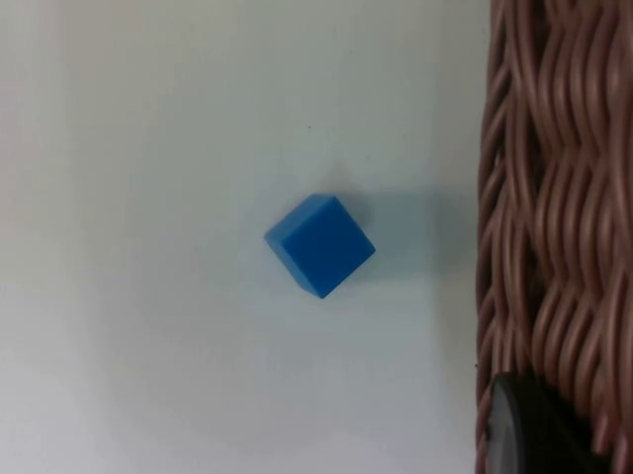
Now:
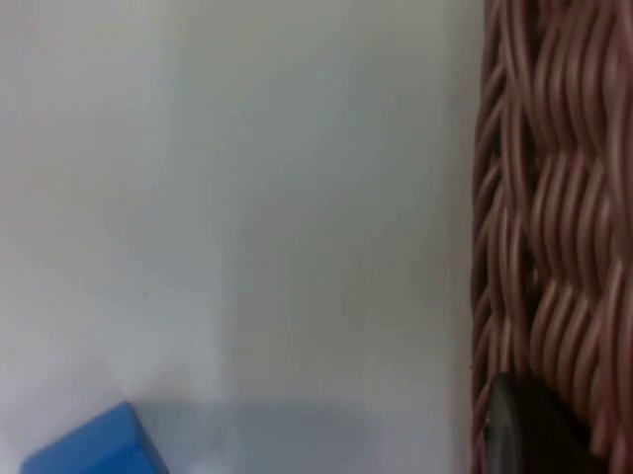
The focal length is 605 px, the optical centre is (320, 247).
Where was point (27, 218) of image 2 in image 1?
[241, 88]
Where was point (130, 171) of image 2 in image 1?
[291, 48]
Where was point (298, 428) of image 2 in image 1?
[423, 199]
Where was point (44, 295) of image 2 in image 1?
[260, 134]
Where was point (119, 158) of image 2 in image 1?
[283, 41]
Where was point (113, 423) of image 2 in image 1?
[320, 197]
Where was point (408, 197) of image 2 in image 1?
[468, 33]
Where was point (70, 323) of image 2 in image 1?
[278, 149]
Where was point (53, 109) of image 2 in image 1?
[241, 17]
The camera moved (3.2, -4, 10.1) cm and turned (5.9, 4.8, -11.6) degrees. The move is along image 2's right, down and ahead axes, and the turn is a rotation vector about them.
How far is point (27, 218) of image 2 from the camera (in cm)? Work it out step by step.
Same point in image 1: (241, 88)
Lens distortion: small
Corrected for the turn = (241, 88) rotated by (-5.9, -4.8, 11.6) degrees = (219, 134)
Parallax in x = 219 − 27 = 192 px
Pixels from centre = 219 − 320 = -101 px
Depth = (focal length × move right − pixels from centre × move ahead) / parallax = (605 × 3.2 − (-101) × 10.1) / 192 = (1936 − (-1020.1)) / 192 = 2956.1 / 192 = 15.4 cm
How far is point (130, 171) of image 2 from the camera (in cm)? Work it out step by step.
Same point in image 1: (291, 48)
Lens distortion: small
Corrected for the turn = (291, 48) rotated by (-5.9, -4.8, 11.6) degrees = (275, 107)
Parallax in x = 275 − 130 = 145 px
Pixels from centre = 275 − 320 = -45 px
Depth = (focal length × move right − pixels from centre × move ahead) / parallax = (605 × 3.2 − (-45) × 10.1) / 145 = (1936 − (-454.5)) / 145 = 2390.5 / 145 = 16.5 cm
